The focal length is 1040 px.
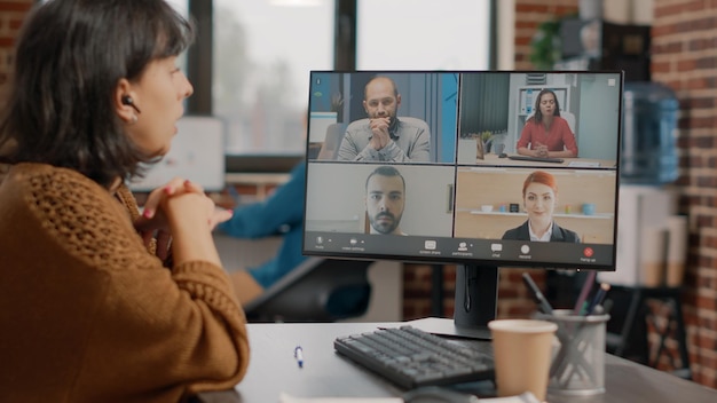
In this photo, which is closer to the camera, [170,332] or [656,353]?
[170,332]

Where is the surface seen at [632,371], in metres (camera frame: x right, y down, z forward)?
(0.39, 0.24, 1.47)

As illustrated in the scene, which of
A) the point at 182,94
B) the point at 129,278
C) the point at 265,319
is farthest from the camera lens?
the point at 265,319

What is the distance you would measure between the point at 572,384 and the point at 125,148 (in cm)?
65

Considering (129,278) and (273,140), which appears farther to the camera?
(273,140)

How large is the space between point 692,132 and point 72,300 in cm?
306

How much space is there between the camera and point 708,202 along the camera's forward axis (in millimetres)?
3777

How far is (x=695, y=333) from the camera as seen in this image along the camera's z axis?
387 centimetres

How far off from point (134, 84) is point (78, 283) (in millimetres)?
294

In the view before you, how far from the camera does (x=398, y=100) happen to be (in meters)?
1.67

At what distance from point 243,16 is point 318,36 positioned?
13.7 inches

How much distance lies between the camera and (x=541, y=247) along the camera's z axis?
1611mm

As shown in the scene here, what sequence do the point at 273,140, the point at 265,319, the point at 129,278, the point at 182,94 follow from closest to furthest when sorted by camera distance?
the point at 129,278 < the point at 182,94 < the point at 265,319 < the point at 273,140

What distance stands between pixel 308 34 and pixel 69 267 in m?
3.54

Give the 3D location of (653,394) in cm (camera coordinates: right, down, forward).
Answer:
(38, 25, 133)

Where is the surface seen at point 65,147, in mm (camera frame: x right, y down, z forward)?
(-376, -70, 1342)

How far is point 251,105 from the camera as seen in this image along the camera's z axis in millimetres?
4672

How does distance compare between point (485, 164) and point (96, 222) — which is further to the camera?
point (485, 164)

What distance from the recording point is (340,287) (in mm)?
3494

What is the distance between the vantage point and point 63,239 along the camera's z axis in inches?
49.2

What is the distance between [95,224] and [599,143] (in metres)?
0.77

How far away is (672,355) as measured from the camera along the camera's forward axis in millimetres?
4000

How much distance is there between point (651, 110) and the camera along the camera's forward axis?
13.2 ft
